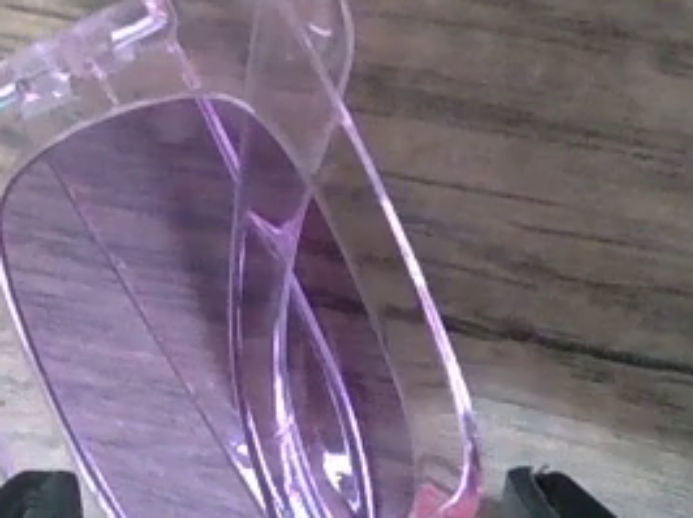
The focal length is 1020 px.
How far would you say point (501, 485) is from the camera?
0.119 m

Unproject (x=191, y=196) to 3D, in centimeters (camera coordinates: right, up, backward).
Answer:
(-1.8, 0.7, -11.8)

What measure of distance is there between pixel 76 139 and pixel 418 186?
0.136ft

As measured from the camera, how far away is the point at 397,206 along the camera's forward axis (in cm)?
11.3

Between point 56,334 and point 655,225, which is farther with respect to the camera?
point 56,334

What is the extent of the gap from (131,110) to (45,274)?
0.080 ft

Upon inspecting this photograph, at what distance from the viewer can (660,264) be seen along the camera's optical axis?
0.109 m

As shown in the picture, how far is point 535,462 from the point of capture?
118mm

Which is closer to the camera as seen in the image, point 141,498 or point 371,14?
point 371,14

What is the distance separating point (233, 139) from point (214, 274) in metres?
0.017

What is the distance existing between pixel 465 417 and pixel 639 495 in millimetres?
20

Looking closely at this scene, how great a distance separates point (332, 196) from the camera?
4.51 inches

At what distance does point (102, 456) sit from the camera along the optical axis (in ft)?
0.428

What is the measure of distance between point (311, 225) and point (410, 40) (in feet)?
0.078

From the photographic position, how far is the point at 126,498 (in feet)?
0.430

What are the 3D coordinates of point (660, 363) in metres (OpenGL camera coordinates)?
(0.033, -0.011, -0.112)

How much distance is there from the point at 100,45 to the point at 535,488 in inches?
2.67

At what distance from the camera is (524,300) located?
0.371 feet

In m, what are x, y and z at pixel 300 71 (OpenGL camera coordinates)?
(-0.005, 0.021, -0.111)

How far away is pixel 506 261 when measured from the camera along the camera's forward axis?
4.42 inches
